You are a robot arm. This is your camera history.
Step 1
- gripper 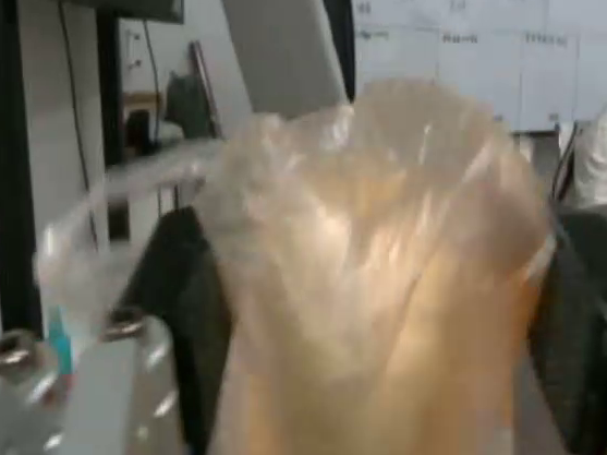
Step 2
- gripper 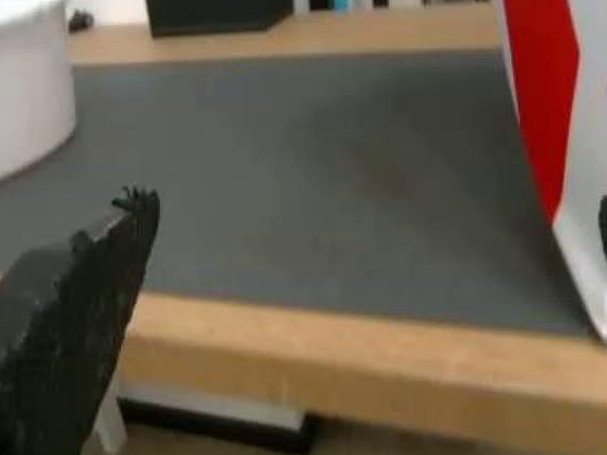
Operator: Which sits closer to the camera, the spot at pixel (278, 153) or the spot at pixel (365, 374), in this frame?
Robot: The spot at pixel (365, 374).
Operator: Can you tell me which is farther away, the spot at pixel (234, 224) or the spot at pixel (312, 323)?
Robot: The spot at pixel (234, 224).
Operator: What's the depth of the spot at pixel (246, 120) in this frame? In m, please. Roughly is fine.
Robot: 0.5 m.
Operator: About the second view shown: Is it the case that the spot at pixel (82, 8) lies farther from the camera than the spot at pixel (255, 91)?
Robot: Yes.
